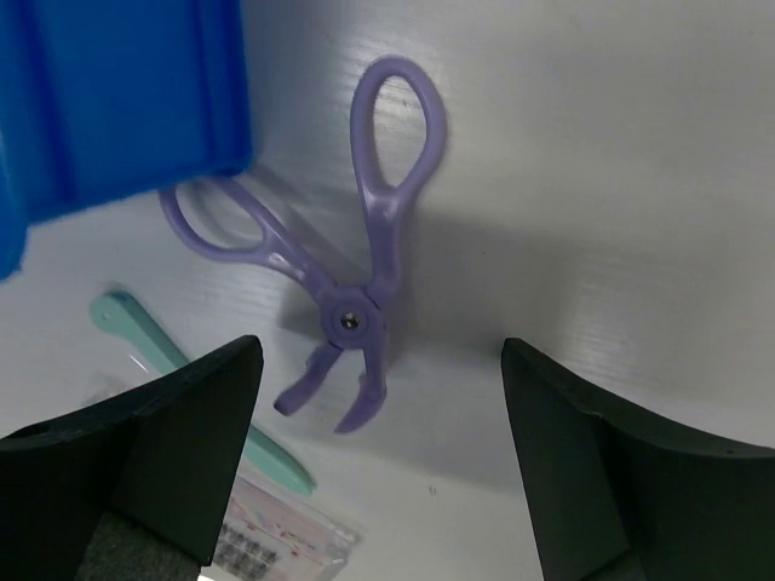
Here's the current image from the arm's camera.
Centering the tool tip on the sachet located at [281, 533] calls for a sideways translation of 4.2 centimetres left.
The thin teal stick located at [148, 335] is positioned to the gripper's left.
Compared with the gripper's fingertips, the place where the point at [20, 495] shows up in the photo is lower.
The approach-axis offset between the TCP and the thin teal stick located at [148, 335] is 1.3 centimetres.
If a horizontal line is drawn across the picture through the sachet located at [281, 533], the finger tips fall above it.
